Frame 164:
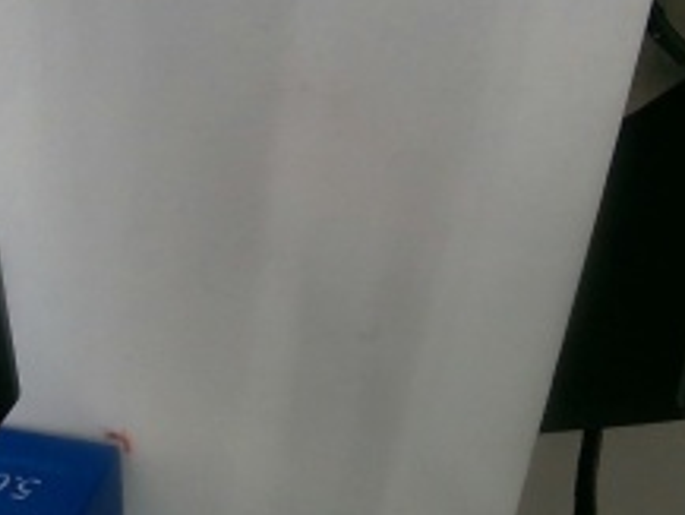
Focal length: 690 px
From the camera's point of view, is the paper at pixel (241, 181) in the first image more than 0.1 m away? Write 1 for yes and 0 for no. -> 1
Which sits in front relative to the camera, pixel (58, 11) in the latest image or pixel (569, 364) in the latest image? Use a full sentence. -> Comparing how far pixel (58, 11) in the latest image and pixel (569, 364) in the latest image are from the camera, the nearer is pixel (58, 11) in the latest image.
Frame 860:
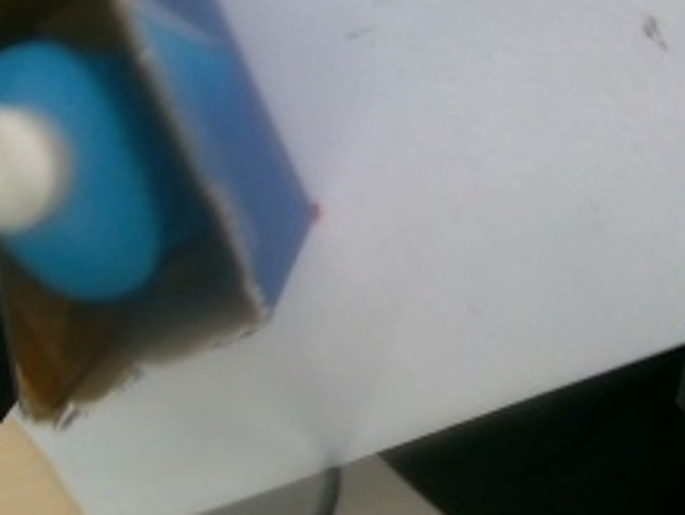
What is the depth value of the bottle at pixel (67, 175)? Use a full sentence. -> The bottle at pixel (67, 175) appears at a camera distance of 0.185 m.
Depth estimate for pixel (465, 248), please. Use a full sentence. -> In this image, the depth of pixel (465, 248) is roughly 0.377 m.
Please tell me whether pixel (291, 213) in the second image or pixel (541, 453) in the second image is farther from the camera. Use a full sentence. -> Of pixel (291, 213) in the second image and pixel (541, 453) in the second image, the more distant from the viewpoint is pixel (541, 453) in the second image.
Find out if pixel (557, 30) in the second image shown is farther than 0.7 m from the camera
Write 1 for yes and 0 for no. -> 0
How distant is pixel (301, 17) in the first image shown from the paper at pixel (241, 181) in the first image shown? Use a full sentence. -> As the crow flies, the paper at pixel (241, 181) in the first image shown to pixel (301, 17) in the first image shown is 0.052 m.
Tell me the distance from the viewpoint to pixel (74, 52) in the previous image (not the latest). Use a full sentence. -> The range from the camera to pixel (74, 52) in the previous image (not the latest) is 0.195 m.
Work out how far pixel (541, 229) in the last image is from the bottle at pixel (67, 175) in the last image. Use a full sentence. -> The bottle at pixel (67, 175) in the last image lies at a distance from pixel (541, 229) in the last image of about 0.261 m.
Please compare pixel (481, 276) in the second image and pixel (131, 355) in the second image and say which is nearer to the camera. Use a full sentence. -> Of the two, pixel (481, 276) in the second image and pixel (131, 355) in the second image, the one nearest the camera is pixel (131, 355) in the second image.
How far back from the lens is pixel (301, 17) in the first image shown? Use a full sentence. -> Relative to the camera, pixel (301, 17) in the first image shown sits at a depth of 0.190 m.
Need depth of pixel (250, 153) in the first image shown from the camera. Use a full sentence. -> Relative to the camera, pixel (250, 153) in the first image shown sits at a depth of 0.206 m.
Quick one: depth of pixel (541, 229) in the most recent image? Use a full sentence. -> The z-distance from the camera to pixel (541, 229) in the most recent image is 0.373 m.
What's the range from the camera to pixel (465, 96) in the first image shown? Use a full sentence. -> Seen from the camera, pixel (465, 96) in the first image shown lies at a depth of 0.197 m.
